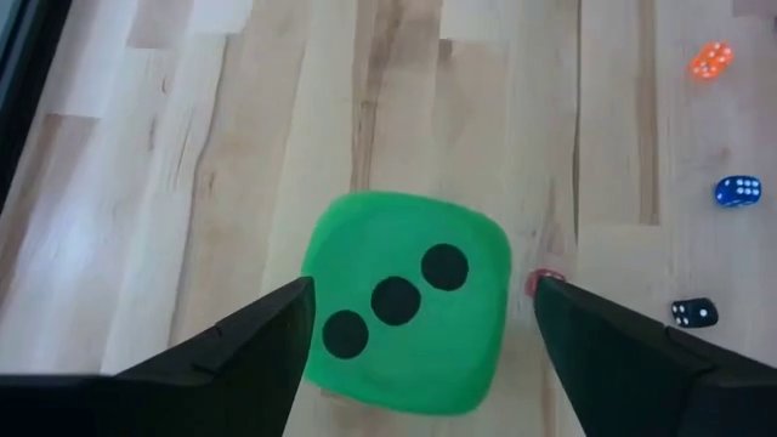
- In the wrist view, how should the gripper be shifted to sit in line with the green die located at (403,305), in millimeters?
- Left by 6 mm and down by 20 mm.
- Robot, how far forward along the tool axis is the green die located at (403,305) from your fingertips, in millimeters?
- 25 mm.
